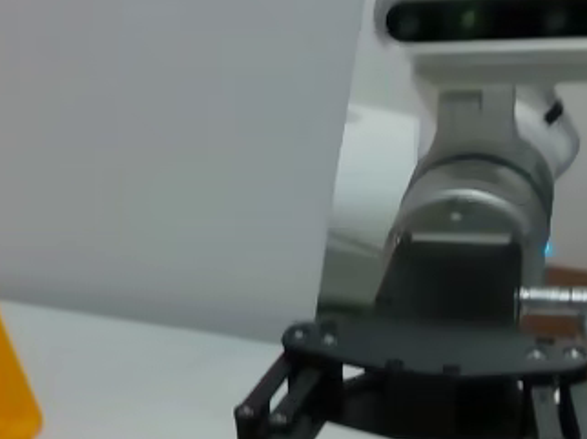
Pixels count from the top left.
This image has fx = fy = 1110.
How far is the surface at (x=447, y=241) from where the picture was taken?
I'd estimate 42.1 cm.

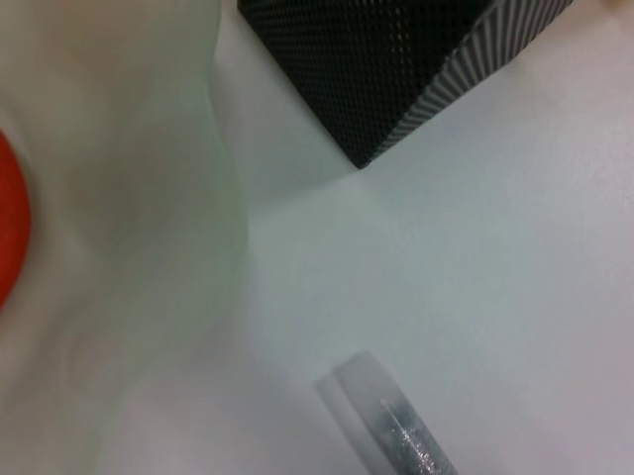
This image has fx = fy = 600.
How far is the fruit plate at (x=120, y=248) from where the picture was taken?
I'd estimate 18.8 cm.

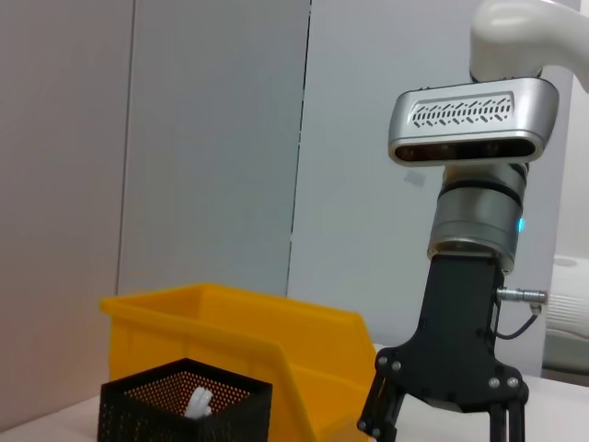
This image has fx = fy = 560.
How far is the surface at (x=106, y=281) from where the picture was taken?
I'd estimate 58.4 cm.

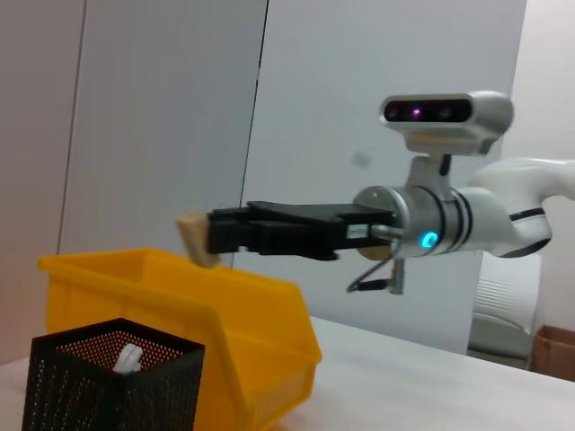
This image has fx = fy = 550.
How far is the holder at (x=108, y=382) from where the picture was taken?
I'd estimate 28.5 cm.

